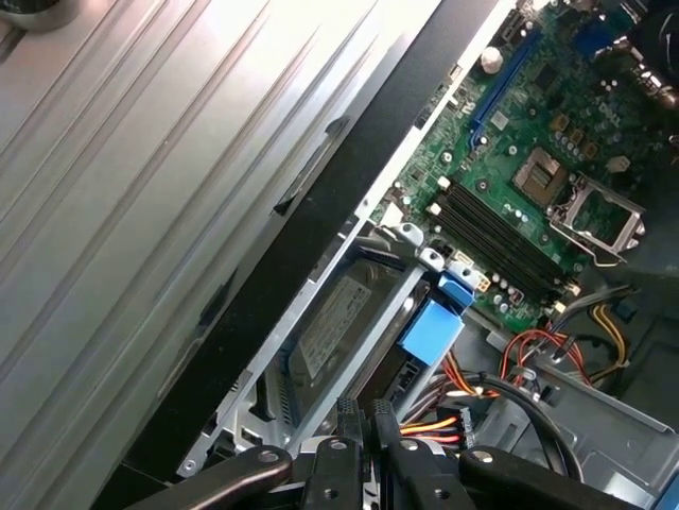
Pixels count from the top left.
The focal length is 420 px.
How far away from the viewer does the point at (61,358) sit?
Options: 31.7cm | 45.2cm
31.7cm
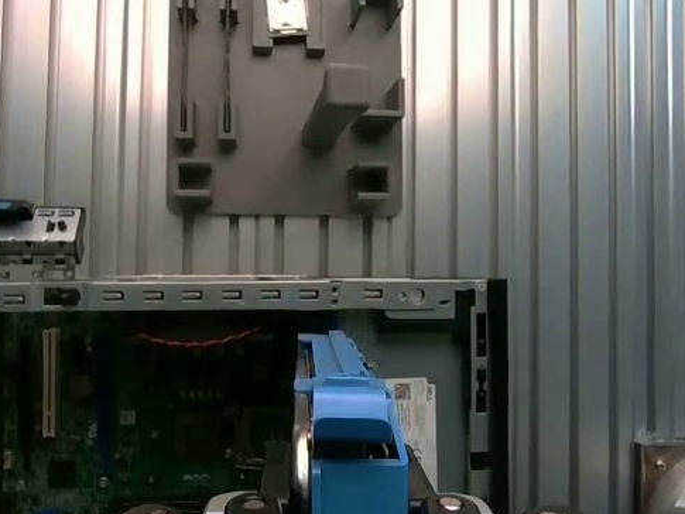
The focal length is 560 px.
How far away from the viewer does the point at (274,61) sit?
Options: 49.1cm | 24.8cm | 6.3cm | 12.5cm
49.1cm
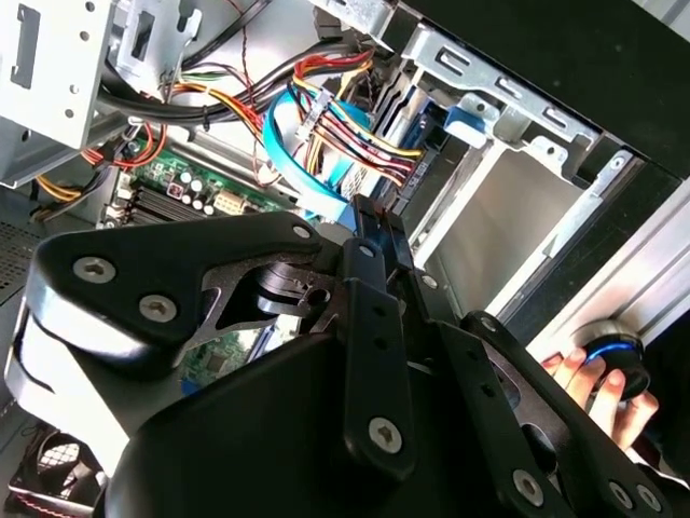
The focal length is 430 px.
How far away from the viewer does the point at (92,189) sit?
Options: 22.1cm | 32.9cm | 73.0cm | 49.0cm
32.9cm
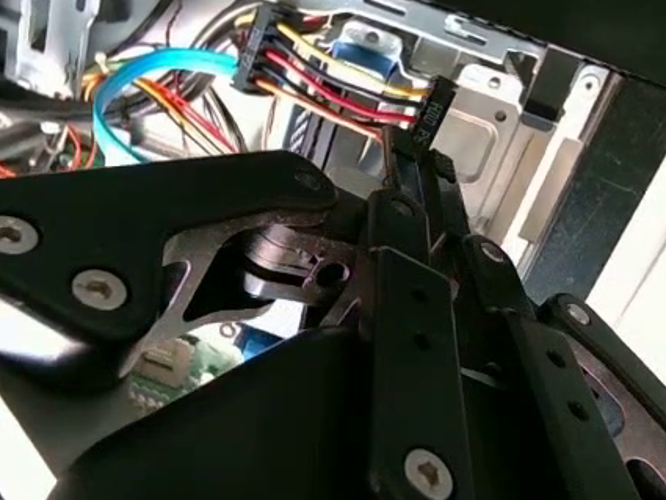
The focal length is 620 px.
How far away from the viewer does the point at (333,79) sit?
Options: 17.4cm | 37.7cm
17.4cm
